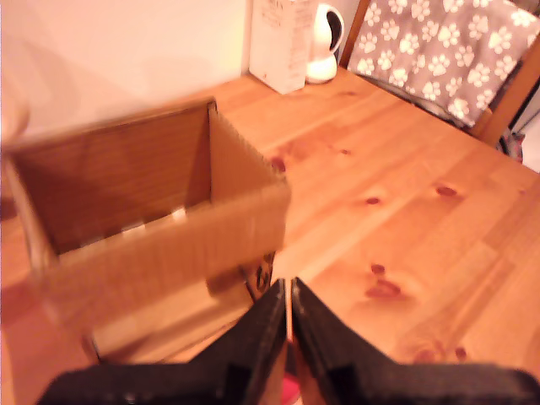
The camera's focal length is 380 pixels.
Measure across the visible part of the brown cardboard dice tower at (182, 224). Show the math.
Physical size ~ 14.4 cm
Endpoints: (30, 260), (288, 200)
Size in pixels = sqrt((288 - 30)**2 + (260 - 200)**2) = 265 px
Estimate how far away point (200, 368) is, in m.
0.055
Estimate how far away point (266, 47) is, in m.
0.618
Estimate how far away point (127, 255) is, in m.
0.199
